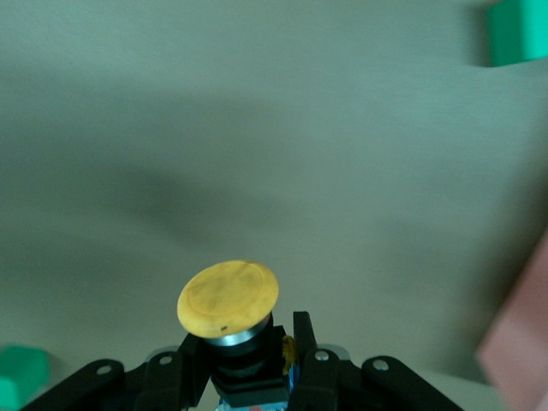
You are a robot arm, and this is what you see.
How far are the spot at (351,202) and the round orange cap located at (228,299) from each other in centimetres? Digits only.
23.9
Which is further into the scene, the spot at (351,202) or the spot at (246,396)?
spot at (351,202)
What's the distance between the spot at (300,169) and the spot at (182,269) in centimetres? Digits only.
17.7
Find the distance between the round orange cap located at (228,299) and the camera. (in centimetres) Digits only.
12.5
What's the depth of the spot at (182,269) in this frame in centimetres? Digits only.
38.0
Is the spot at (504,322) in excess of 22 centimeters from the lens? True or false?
true
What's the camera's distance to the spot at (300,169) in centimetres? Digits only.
33.4
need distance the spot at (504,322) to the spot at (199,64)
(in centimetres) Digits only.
41.2
